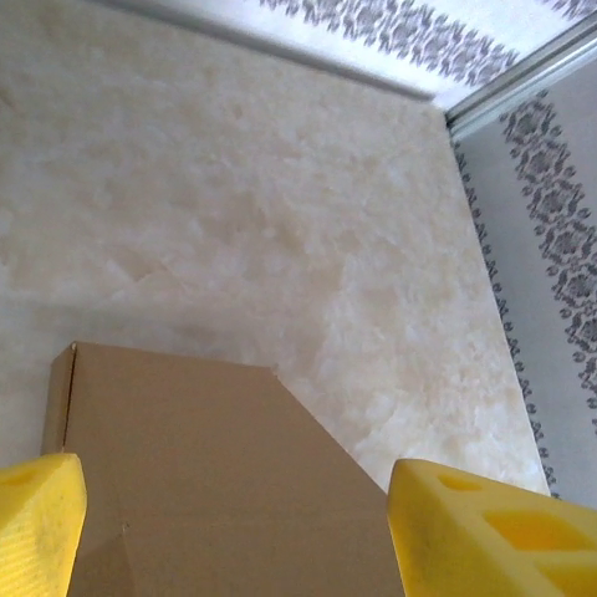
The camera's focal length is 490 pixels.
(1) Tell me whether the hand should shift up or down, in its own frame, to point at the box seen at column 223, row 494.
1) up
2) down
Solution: 2)
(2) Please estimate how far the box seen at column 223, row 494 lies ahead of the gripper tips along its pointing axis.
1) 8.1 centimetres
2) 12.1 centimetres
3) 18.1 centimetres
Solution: 1)
